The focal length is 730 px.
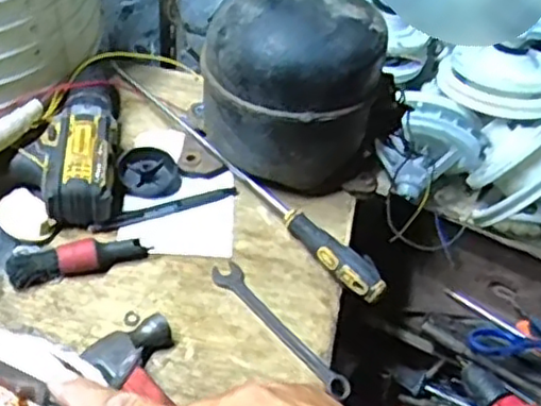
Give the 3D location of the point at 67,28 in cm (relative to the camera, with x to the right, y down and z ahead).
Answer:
(-20.0, -17.2, 71.5)

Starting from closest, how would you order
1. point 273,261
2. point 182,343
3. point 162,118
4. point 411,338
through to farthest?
point 182,343 < point 273,261 < point 162,118 < point 411,338

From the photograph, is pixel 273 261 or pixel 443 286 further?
pixel 443 286

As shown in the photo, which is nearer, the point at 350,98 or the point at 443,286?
the point at 350,98

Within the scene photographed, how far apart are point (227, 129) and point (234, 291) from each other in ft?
0.473

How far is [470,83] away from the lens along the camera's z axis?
0.853 m

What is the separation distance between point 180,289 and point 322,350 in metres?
0.130

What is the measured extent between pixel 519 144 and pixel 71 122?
0.511 m

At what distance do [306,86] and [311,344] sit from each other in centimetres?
21.0

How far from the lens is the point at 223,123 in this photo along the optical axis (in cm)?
65.1

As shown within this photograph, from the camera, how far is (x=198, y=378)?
56.8 cm

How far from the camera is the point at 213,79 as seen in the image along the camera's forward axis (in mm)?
627

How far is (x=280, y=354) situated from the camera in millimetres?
592

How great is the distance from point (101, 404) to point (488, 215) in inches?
24.75

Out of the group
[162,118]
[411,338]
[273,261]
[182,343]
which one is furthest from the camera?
[411,338]

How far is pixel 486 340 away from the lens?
2.610ft

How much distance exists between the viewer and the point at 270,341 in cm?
59.8

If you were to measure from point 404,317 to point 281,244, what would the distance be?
28.2cm

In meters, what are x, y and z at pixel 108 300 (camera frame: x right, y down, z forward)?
(-0.134, 0.081, 0.608)

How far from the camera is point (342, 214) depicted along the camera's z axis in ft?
2.311

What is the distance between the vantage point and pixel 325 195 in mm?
702

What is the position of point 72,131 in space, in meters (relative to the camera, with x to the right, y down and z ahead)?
(-0.180, -0.065, 0.661)

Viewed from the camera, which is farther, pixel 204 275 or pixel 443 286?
pixel 443 286
